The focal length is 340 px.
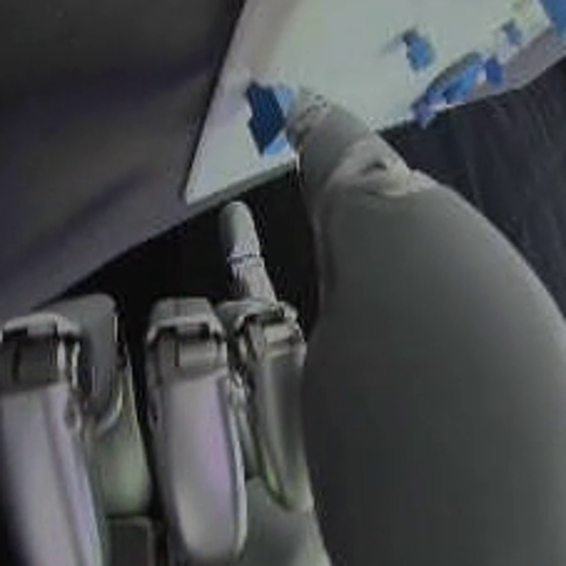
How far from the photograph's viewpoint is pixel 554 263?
3.438 ft

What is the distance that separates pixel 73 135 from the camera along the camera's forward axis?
102 mm

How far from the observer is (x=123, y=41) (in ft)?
0.265

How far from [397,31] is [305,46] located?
5.3cm

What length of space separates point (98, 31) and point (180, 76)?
0.039m

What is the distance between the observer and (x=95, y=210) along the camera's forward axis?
15.8 cm

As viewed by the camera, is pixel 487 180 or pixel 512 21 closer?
pixel 512 21

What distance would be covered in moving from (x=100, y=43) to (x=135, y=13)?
0.012 metres

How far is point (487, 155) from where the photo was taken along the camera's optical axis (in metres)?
0.980

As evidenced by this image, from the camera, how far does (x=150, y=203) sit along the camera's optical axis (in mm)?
193

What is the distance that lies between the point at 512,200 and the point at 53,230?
4.202 ft

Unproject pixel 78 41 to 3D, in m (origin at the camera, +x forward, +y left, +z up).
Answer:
(0.071, 0.056, 0.049)

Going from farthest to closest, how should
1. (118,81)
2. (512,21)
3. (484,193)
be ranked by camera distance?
(484,193), (512,21), (118,81)

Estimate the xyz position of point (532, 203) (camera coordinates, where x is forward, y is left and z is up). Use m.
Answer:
(1.071, -0.982, 0.253)

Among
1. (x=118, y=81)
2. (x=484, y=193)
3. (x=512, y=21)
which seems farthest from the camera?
(x=484, y=193)

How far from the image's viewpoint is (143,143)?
0.437 feet

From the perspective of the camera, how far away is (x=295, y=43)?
97 millimetres

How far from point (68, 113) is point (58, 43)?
26mm

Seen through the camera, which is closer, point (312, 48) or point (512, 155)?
point (312, 48)

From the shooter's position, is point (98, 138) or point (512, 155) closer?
point (98, 138)

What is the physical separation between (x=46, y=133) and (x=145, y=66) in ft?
0.123

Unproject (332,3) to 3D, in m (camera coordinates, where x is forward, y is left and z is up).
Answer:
(0.086, -0.013, 0.067)

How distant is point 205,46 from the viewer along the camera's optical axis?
0.334ft
